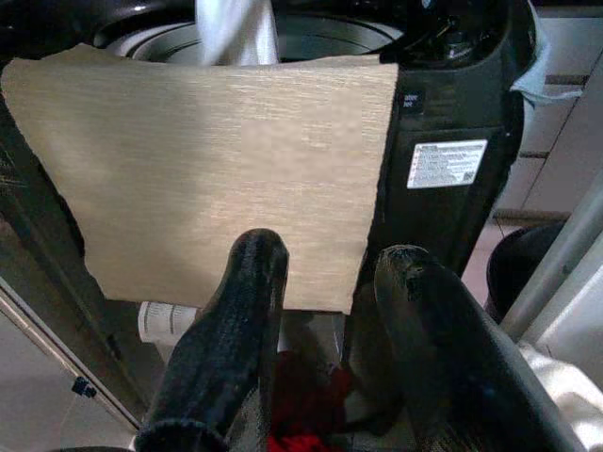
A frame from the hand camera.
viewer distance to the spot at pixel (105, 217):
14.9 inches
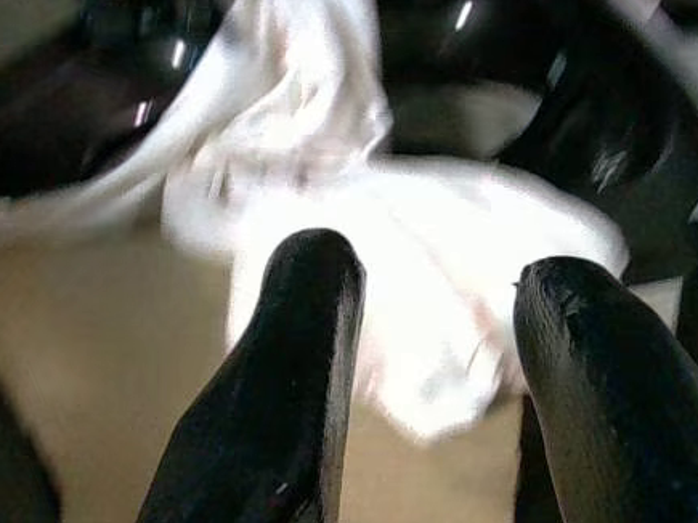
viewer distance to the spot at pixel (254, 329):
2.9 inches
